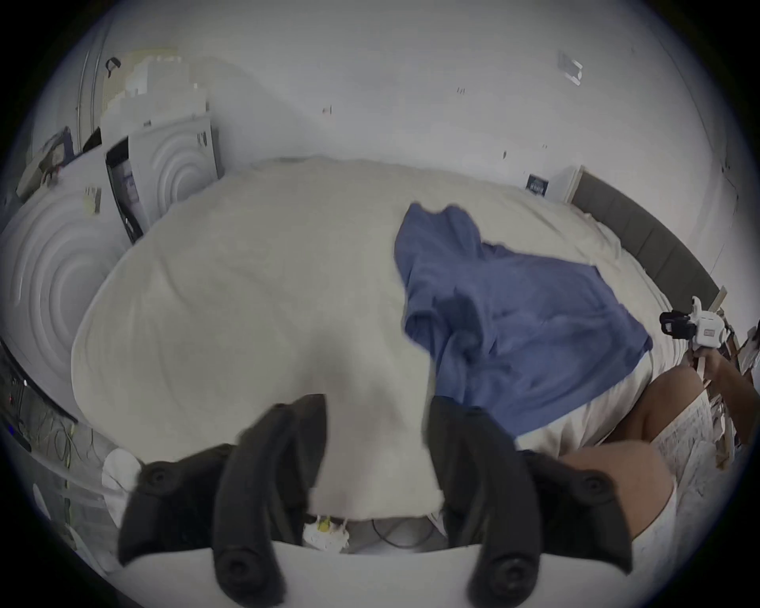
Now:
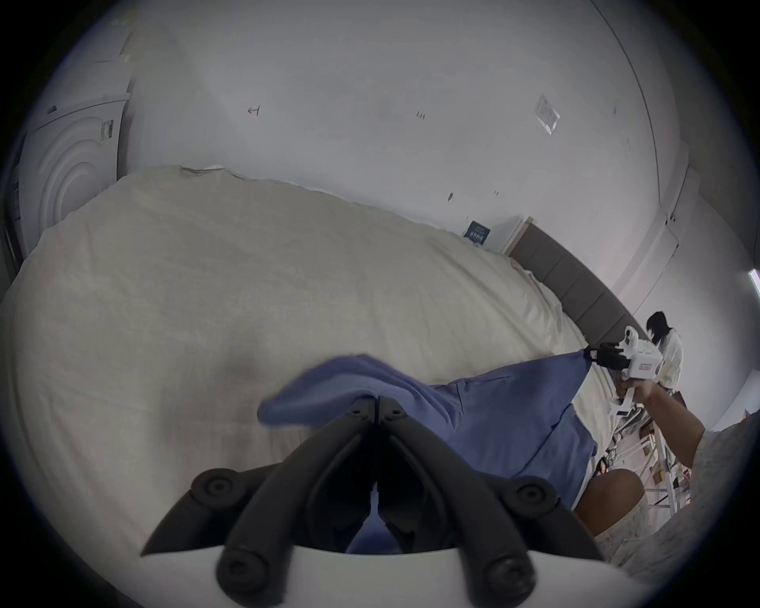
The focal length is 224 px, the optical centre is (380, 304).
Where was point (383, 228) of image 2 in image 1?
[452, 181]
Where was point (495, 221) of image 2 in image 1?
[551, 172]
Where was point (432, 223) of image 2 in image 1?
[494, 180]
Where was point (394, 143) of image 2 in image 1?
[446, 117]
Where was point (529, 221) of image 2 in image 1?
[582, 169]
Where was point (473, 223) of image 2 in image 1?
[531, 177]
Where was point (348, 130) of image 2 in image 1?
[407, 113]
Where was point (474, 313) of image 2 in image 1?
[530, 228]
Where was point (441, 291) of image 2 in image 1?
[502, 214]
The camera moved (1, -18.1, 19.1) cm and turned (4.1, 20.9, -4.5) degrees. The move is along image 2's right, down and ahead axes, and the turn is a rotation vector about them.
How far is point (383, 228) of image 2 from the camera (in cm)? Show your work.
In image 1: (452, 181)
Lens distortion: too large to triangulate
Depth ≈ 69.5 cm
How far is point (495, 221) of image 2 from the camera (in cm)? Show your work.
In image 1: (551, 172)
Lens distortion: too large to triangulate
Depth ≈ 120.1 cm
